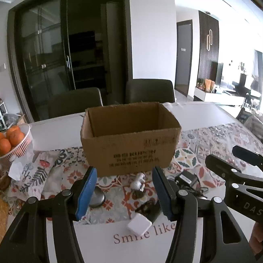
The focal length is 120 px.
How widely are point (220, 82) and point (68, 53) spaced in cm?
336.4

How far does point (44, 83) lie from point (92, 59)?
72.1 centimetres

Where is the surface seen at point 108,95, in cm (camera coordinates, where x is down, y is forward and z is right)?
(-52.6, 172.4, -32.0)

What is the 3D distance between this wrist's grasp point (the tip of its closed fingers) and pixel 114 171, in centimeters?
21.3

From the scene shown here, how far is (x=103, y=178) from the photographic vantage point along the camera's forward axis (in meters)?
0.34

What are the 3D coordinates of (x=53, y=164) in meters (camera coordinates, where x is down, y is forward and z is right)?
(0.111, 0.361, -0.270)

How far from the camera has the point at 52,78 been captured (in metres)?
1.26

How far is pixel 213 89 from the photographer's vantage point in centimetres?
220.1

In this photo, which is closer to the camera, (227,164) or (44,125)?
(227,164)

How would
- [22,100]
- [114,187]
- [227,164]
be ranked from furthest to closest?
[22,100], [114,187], [227,164]

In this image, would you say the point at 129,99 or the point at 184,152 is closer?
the point at 184,152

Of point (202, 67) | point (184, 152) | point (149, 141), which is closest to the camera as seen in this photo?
point (149, 141)

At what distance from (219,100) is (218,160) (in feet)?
10.08

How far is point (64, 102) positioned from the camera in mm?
677

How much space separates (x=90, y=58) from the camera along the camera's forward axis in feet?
4.49

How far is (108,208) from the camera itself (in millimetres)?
262

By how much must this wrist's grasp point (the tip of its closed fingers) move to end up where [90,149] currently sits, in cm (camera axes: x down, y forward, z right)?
(-0.2, 13.5, -8.4)

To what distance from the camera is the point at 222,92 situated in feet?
7.82

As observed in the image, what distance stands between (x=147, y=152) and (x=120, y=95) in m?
1.57

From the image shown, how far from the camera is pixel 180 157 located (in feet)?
1.31

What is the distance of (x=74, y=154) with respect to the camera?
1.345 ft

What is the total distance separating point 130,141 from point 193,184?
206mm

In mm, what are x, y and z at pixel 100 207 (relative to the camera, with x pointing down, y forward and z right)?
(189, 264, -75)

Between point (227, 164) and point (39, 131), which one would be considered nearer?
point (227, 164)

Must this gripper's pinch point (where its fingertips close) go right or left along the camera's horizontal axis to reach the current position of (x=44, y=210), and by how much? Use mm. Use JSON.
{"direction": "left", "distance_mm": 49}

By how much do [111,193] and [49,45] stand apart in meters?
1.69

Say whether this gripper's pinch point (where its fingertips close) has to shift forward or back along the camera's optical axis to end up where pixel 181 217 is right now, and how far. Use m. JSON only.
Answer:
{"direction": "back", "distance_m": 0.074}
